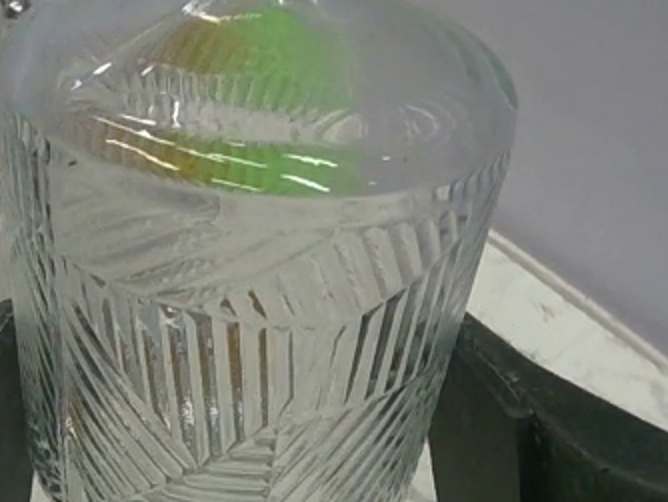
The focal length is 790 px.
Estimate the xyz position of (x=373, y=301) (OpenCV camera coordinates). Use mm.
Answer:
(4, 5, 87)

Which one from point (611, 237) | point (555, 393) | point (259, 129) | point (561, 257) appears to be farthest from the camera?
point (561, 257)

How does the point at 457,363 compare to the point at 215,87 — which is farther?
the point at 457,363

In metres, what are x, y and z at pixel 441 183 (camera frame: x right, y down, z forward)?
(0.011, -0.007, 0.085)

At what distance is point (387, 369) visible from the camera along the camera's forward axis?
95 mm

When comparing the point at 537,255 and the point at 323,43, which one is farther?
the point at 537,255

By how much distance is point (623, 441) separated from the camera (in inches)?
3.28

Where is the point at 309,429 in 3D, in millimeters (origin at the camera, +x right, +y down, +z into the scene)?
(-3, 21, 94)

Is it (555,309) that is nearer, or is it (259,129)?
(259,129)

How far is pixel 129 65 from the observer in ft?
0.255

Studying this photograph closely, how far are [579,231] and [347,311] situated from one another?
1.797 ft

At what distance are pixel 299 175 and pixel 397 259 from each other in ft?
0.053

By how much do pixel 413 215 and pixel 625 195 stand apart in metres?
0.516

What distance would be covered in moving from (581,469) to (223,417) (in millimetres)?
38

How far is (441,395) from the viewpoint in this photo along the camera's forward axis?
122mm

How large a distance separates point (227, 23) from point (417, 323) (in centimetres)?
4.1

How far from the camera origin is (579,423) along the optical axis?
0.089m

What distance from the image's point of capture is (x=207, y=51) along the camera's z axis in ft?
0.256

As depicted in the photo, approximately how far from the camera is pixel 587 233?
59.9 cm

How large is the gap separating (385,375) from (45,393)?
0.148ft

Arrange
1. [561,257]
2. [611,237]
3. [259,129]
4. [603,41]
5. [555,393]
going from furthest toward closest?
1. [561,257]
2. [611,237]
3. [603,41]
4. [555,393]
5. [259,129]

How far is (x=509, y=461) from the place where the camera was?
88 mm

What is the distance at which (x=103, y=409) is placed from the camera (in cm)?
9.2
